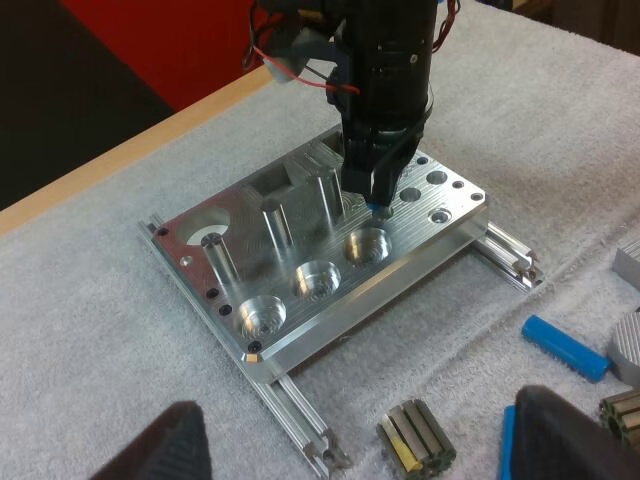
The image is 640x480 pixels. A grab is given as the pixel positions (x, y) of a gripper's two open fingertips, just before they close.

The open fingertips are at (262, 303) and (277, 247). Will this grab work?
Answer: No

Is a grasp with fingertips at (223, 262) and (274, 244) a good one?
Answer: No

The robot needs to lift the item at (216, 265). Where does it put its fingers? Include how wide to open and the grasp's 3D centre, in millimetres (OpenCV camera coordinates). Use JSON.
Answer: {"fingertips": [[200, 273], [247, 259]], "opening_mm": 38, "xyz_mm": [-84, 12, 473]}

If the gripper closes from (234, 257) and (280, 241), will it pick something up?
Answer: No

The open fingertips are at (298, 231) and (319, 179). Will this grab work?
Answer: No

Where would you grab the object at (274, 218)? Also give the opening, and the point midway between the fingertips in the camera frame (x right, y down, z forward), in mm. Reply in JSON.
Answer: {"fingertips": [[257, 240], [302, 224]], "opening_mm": 38, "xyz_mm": [-42, -15, 487]}

